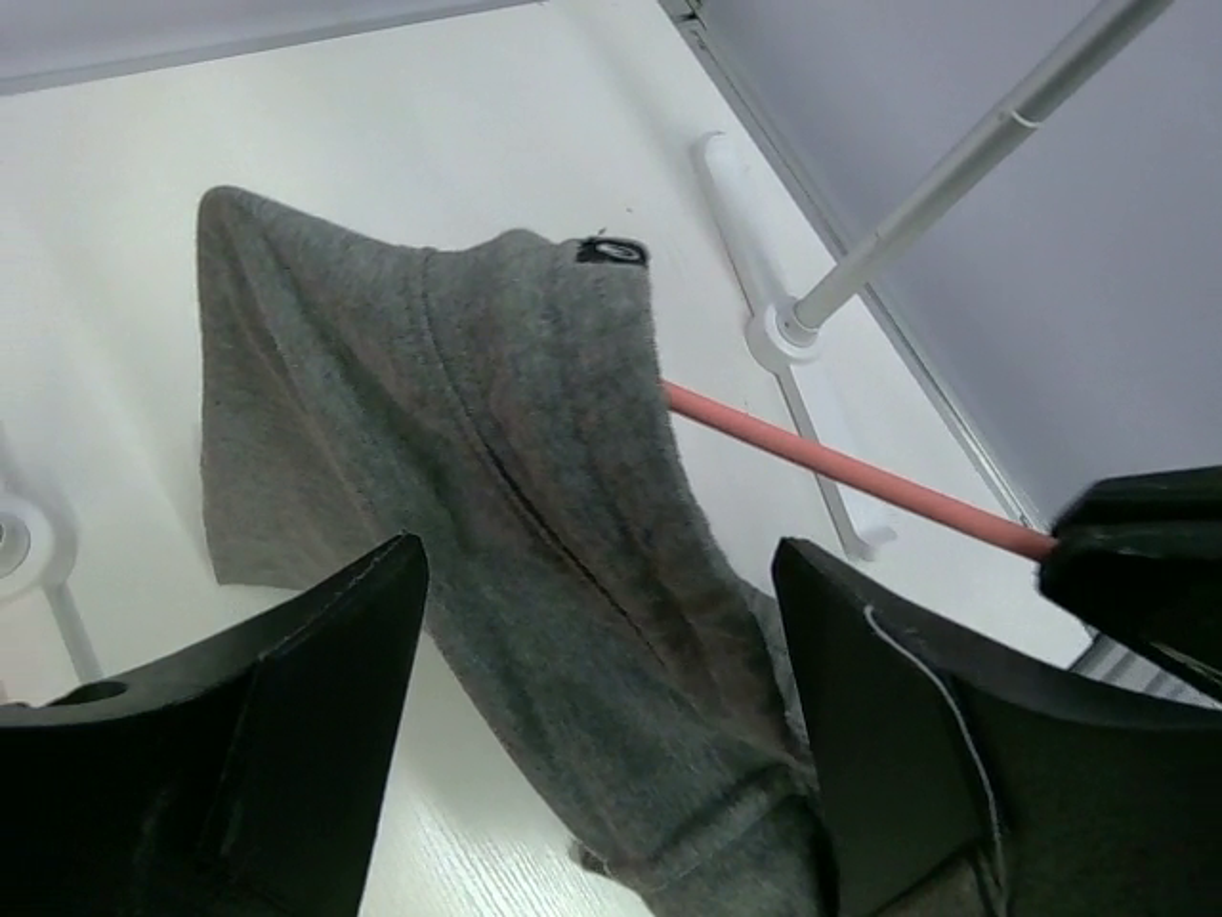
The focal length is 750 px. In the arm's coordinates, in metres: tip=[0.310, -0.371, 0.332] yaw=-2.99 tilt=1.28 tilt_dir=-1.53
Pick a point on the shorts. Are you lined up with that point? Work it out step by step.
Shorts: pixel (497, 478)
Going straight down, the gripper lands at: (604, 561)
Offset right in the image ≈ -0.022 m
Offset up in the image ≈ 0.015 m
Image right, in the arm's axes = (cos(yaw), sin(yaw)) = (cos(-2.99), sin(-2.99)) = (-0.989, -0.151)
Image up, in the arm's axes = (-sin(yaw), cos(yaw)) = (0.151, -0.989)
Move = offset right × image right + offset up × image up = -0.022 × (-0.989, -0.151) + 0.015 × (0.151, -0.989) = (0.024, -0.012) m
Target = tip + move = (0.310, -0.371) + (0.024, -0.012) = (0.334, -0.383) m
Length of the move = √(0.024² + (-0.012)²) = 0.027 m
Lined up (within 0.02 m)? 0.027 ≥ 0.02, so no
